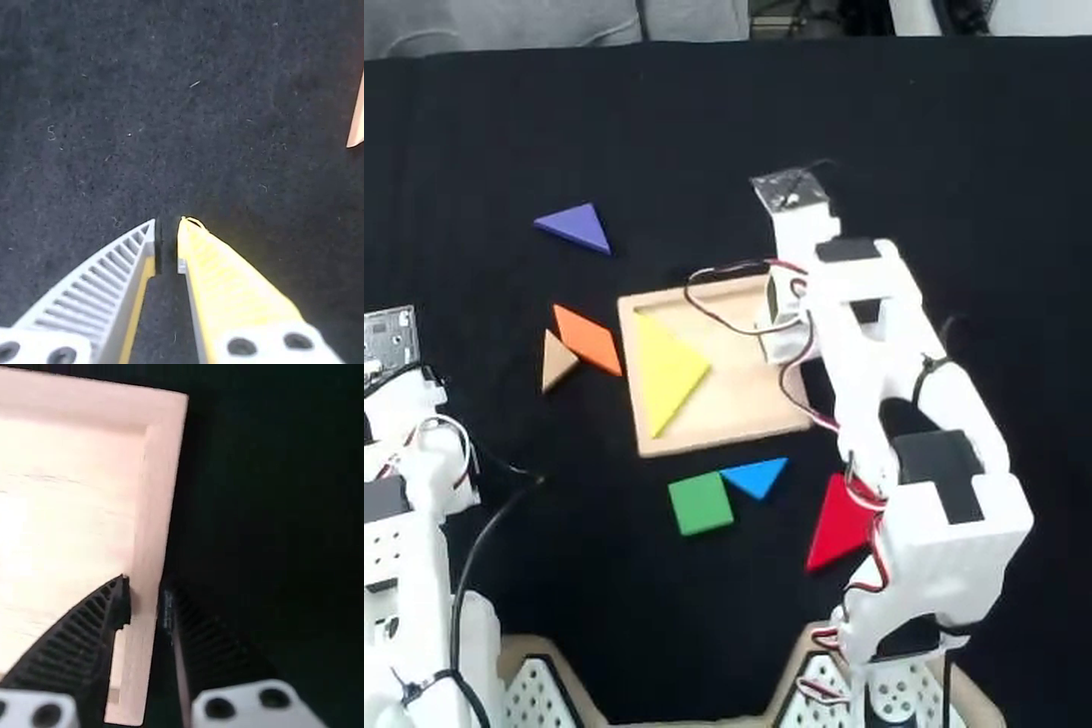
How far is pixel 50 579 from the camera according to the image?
0.14 metres

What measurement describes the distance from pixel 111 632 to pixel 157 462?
0.05 m

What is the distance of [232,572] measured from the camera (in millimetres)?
133

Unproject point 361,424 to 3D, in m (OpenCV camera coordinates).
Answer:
(0.058, -0.040, 0.116)

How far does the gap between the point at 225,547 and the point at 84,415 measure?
0.07 meters

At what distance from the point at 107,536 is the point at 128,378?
0.06 meters

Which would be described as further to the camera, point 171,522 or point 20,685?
point 171,522

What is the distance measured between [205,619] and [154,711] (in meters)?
0.08

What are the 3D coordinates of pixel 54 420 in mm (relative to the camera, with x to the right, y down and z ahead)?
(-42, -42, 112)

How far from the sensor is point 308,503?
12.5 cm

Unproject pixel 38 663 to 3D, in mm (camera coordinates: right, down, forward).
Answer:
(-36, 29, 85)

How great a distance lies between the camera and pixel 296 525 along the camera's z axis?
0.13 m

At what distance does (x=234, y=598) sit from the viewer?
0.450ft

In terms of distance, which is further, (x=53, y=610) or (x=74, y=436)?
(x=53, y=610)

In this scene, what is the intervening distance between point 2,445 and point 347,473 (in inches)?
4.67

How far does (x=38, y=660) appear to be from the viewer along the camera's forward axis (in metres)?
0.09

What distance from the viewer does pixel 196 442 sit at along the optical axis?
115 millimetres

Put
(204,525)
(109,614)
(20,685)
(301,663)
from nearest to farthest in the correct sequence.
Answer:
(20,685) < (109,614) < (204,525) < (301,663)

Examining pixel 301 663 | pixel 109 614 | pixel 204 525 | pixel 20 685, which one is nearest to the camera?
pixel 20 685

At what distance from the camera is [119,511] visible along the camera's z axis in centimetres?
12.5

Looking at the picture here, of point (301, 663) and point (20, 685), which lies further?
point (301, 663)

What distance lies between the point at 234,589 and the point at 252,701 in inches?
2.43

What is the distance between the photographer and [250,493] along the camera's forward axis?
0.12m
